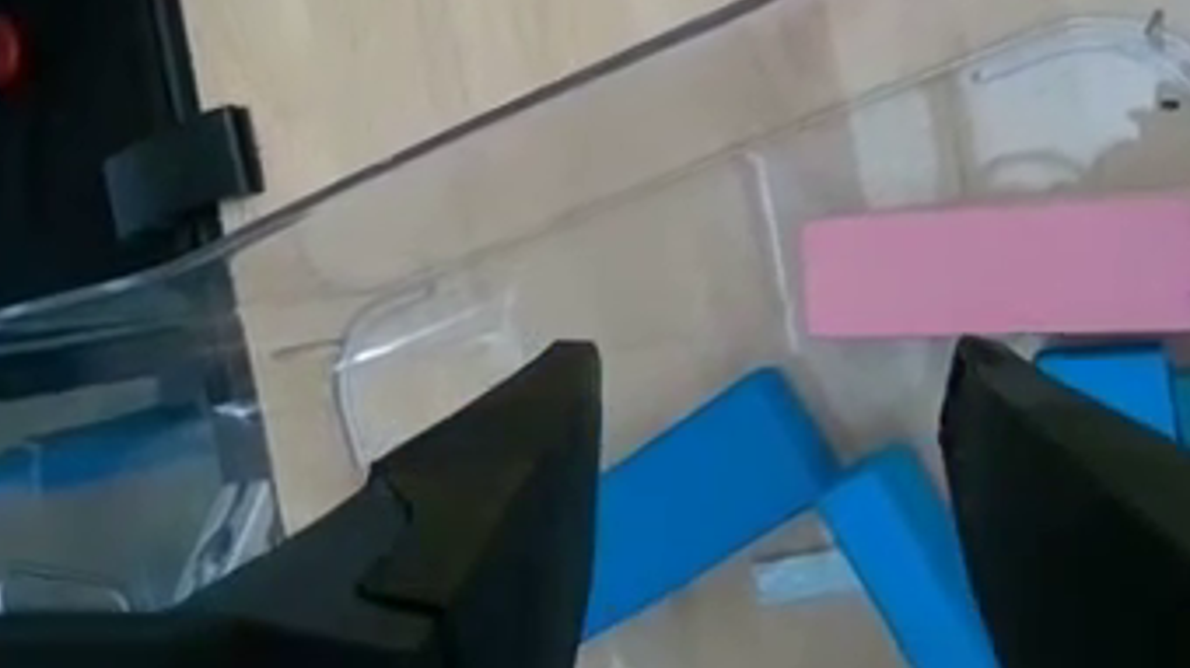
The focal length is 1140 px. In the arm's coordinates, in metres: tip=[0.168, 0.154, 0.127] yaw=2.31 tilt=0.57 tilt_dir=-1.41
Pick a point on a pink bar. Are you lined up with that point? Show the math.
Pink bar: pixel (1006, 264)
Where the gripper would land: (1039, 253)
Error right in the picture ≈ -0.006 m
Error up in the picture ≈ -0.003 m
Picture right, in the arm's axes = (cos(yaw), sin(yaw)) = (cos(2.31), sin(2.31)) = (-0.674, 0.739)
Picture up, in the arm's axes = (-sin(yaw), cos(yaw)) = (-0.739, -0.674)
Move = error right × picture right + error up × picture up = -0.006 × (-0.674, 0.739) + (-0.003) × (-0.739, -0.674) = (0.006, -0.002) m
Target = tip + move = (0.168, 0.154) + (0.006, -0.002) = (0.174, 0.152) m
Length of the move = √(0.006² + (-0.002)²) = 0.006 m
Lined up (within 0.02 m)? 0.006 < 0.02, so yes
